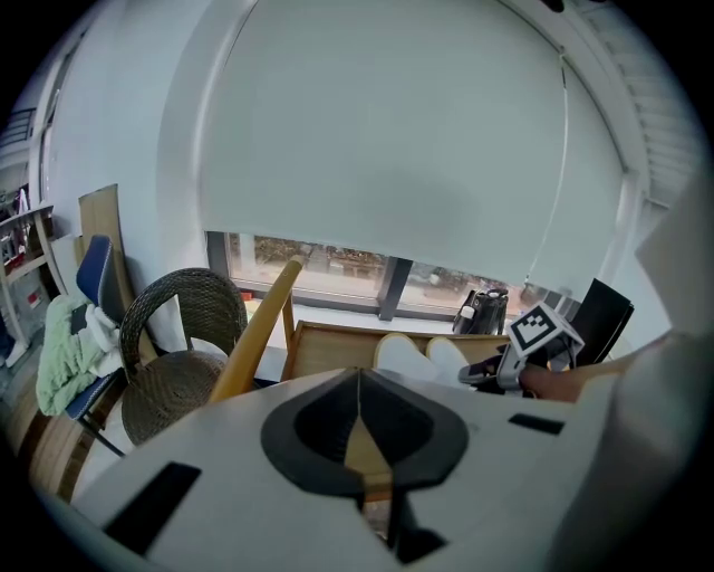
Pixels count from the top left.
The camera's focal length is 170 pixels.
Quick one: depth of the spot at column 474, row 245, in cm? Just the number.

65.0

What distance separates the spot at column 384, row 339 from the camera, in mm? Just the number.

340

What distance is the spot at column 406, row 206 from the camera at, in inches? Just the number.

22.3

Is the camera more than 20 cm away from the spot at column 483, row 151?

yes

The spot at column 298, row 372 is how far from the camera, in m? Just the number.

0.257

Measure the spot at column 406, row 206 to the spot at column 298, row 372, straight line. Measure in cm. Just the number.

60.6

